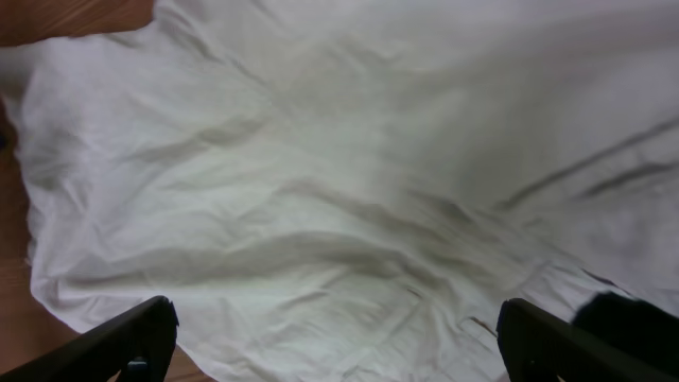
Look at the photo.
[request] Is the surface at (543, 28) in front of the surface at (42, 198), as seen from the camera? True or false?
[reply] True
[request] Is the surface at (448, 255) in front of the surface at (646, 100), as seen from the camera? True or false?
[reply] False
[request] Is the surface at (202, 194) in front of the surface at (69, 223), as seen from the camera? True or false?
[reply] True
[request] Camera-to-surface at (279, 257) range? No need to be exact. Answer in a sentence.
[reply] The surface at (279, 257) sits 0.32 m from the camera.
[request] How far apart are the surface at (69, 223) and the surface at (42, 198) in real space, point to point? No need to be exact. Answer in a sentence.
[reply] The surface at (69, 223) and the surface at (42, 198) sit about 0.04 m from each other.
